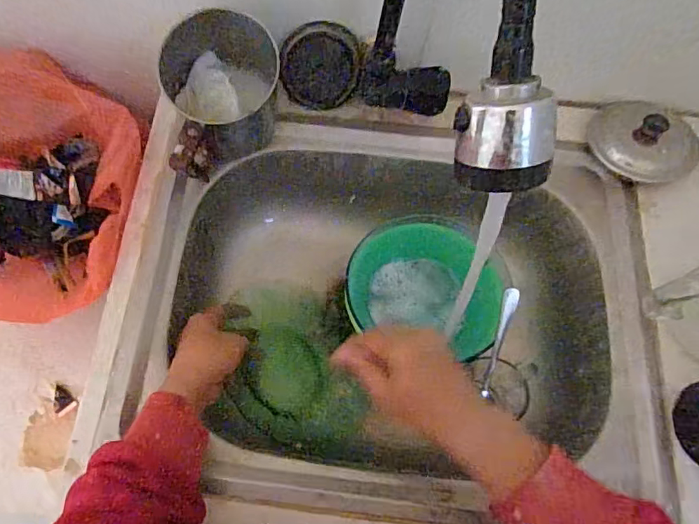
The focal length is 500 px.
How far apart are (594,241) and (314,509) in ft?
1.264

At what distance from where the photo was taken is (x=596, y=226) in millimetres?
552

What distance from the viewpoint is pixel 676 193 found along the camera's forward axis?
57.5 cm

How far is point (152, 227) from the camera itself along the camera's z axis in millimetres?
490

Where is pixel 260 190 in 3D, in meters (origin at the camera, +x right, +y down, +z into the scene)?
(-0.104, -0.082, 0.567)

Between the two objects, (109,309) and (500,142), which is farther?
(109,309)

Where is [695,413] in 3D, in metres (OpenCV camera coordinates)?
(0.297, 0.133, 0.468)

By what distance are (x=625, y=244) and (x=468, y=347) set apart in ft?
0.604

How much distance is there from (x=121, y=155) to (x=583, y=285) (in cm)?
49.2

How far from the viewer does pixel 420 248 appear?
1.968 feet

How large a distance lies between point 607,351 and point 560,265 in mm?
103

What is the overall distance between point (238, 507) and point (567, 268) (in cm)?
41.0

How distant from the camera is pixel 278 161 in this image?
559 millimetres

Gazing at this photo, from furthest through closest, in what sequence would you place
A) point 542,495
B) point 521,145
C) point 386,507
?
point 386,507 > point 542,495 > point 521,145

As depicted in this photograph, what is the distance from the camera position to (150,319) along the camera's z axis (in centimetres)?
45.5

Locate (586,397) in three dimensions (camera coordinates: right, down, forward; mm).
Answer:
(223, 131, 503)

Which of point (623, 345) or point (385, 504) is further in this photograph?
point (623, 345)

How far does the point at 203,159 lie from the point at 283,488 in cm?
33.0

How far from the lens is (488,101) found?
0.864 feet

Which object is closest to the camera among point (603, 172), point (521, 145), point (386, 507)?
point (521, 145)

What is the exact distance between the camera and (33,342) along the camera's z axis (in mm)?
544

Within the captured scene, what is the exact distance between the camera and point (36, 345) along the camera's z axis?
0.544m
